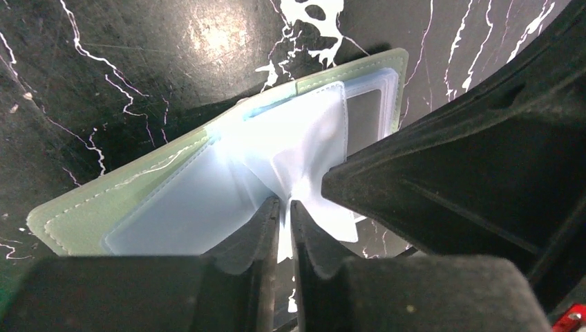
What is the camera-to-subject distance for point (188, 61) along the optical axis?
100mm

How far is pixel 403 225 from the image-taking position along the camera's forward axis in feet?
0.374

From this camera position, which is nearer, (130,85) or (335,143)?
(130,85)

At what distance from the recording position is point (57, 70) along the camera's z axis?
8.4cm

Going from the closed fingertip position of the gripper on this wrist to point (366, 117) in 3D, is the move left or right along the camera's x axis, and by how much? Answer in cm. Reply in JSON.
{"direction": "right", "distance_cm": 4.1}

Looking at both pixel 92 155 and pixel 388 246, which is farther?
pixel 388 246

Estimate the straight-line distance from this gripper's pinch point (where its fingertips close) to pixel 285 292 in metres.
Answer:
0.108

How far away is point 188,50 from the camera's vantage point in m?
0.098

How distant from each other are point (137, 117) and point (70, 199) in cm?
3.9

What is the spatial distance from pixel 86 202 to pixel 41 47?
0.180ft

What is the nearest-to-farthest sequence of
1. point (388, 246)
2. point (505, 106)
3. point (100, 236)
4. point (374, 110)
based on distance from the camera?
point (505, 106) < point (100, 236) < point (374, 110) < point (388, 246)

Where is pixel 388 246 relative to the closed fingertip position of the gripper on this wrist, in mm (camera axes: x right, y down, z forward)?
(94, 53, 121)

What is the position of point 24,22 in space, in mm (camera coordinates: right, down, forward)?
(-67, -38, 76)

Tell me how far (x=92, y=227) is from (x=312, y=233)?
8.7cm

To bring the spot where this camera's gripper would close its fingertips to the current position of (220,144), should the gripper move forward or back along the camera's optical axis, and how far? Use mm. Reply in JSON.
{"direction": "back", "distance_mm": 29}

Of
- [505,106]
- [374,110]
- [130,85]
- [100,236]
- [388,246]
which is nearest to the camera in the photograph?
[505,106]

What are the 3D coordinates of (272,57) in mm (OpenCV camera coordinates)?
(-6, -43, 114)

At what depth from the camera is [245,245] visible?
0.087 m

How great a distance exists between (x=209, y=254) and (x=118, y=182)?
0.181ft

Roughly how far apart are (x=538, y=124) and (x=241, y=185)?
0.105 m

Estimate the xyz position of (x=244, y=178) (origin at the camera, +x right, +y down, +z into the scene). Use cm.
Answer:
(-1.9, 0.4, 13.4)

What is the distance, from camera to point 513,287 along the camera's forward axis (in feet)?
0.102

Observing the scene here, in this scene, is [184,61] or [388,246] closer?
[184,61]

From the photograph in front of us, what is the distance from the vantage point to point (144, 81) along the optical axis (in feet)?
0.319

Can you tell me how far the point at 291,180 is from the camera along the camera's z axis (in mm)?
142

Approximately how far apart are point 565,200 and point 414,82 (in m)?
0.105

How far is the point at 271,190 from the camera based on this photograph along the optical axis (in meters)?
0.143
